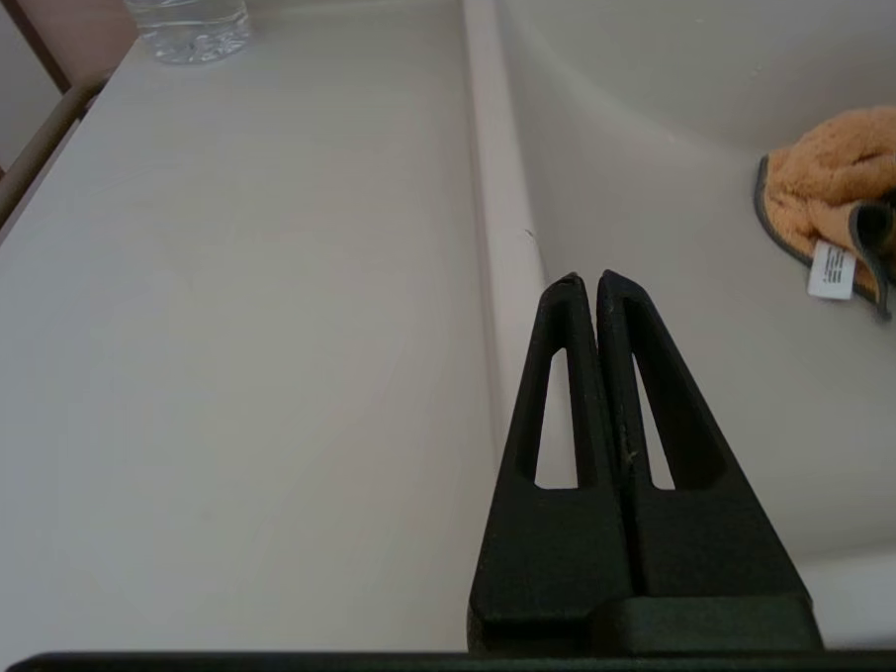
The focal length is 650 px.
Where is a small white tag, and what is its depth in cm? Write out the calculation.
Location: (834, 264)
Edges: (828, 298), (837, 247)
Size in the image = √((837 - 828)² + (298 - 247)²) = 52 px
True size ≈ 2.7 cm
Depth = focal length × true size / size in the image = 650 × 2.7 / 52 = 33.8 cm
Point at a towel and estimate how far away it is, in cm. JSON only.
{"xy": [830, 178], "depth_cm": 33.2}
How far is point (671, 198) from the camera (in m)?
0.384
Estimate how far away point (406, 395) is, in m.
0.252
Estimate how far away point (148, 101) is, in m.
0.400
